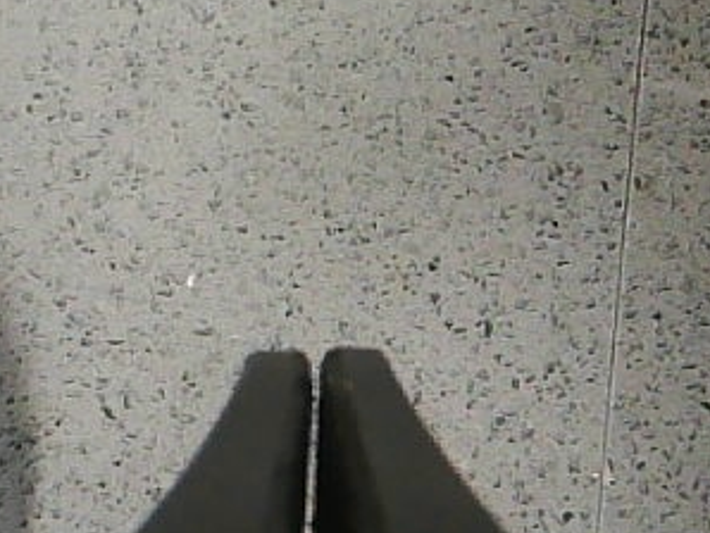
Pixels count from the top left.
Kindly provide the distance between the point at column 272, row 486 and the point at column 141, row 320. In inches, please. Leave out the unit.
8.4
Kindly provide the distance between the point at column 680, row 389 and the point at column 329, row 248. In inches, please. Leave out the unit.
3.8
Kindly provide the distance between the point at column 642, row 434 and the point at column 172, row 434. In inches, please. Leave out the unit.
4.6
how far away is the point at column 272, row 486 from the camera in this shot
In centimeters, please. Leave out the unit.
9.1
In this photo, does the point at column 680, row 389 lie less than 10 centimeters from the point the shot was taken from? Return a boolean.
False
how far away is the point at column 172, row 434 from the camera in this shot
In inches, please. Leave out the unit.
11.6
